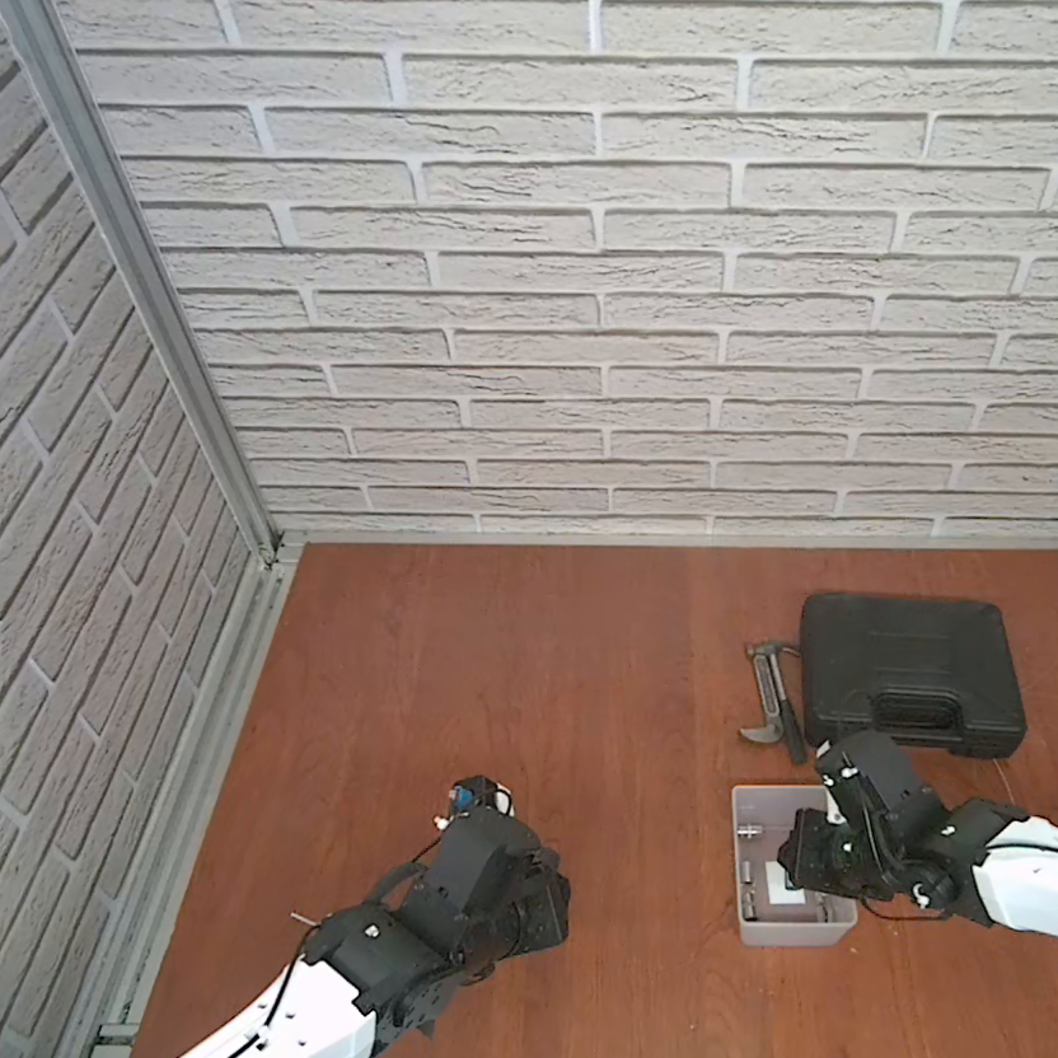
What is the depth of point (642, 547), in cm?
125.4
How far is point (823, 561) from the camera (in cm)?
121.9
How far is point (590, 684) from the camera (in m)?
1.09
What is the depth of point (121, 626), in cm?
94.2
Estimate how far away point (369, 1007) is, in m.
0.55
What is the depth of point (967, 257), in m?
0.96
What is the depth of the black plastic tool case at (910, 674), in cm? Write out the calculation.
Edge pixels: (800, 668), (1019, 681)
Actual size ≈ 24.1 cm
Size in the image = √((1019 - 800)² + (681 - 668)²) = 219 px
Focal length ≈ 920 px
Depth = focal length · actual size / size in the image = 920 · 24.1 / 219 = 101.2 cm
